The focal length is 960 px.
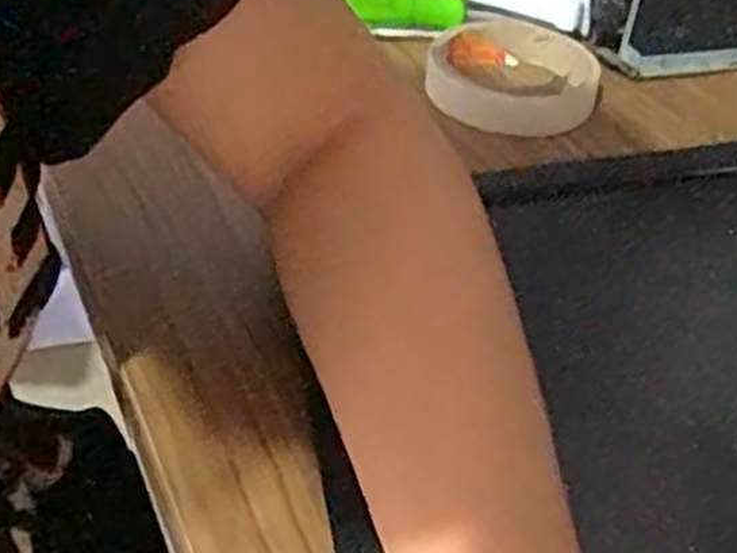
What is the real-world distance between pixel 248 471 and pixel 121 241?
129mm

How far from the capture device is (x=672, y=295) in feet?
1.258

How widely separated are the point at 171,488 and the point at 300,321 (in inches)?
2.54

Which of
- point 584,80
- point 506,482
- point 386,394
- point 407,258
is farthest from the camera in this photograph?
point 584,80

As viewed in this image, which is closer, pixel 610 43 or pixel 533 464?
pixel 533 464

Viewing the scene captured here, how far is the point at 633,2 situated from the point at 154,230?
28.9cm

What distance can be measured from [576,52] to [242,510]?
33.5 cm

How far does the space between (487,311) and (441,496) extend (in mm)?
68

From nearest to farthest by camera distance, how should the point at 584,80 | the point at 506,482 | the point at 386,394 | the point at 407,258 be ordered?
1. the point at 506,482
2. the point at 386,394
3. the point at 407,258
4. the point at 584,80

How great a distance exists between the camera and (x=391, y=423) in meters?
0.253

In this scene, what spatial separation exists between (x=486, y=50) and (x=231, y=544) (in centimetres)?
34.6

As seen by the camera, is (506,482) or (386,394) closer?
(506,482)

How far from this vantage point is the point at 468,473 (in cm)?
23.4

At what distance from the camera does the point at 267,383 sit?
0.335 metres

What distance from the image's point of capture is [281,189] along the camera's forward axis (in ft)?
1.029

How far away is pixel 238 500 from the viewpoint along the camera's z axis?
29.4 centimetres

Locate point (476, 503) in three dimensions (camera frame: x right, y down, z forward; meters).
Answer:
(0.026, 0.054, 0.229)

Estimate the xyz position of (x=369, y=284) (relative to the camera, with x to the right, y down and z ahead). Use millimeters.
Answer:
(1, 2, 288)

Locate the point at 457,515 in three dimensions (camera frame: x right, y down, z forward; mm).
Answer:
(21, 57, 229)

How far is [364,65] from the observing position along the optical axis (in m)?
0.318

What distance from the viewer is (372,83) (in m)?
0.316

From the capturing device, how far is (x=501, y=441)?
0.806ft

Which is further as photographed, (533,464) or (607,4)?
(607,4)
